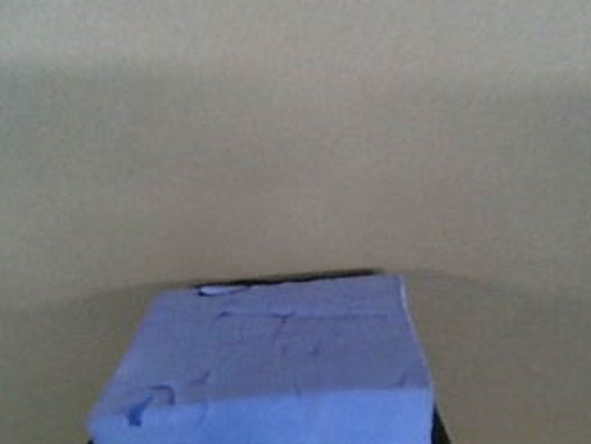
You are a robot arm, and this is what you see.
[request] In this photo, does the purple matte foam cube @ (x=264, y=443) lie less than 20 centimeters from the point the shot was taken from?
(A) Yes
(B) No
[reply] (A)
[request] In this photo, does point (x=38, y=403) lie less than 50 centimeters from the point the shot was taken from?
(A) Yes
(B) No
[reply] (A)
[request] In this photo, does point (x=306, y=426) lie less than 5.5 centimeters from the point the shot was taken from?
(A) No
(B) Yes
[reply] (A)
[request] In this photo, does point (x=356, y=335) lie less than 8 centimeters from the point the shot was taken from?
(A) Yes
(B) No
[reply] (B)
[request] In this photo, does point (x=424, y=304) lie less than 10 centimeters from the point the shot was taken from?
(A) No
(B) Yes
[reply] (A)
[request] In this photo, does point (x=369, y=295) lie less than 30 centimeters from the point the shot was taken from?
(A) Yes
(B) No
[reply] (A)
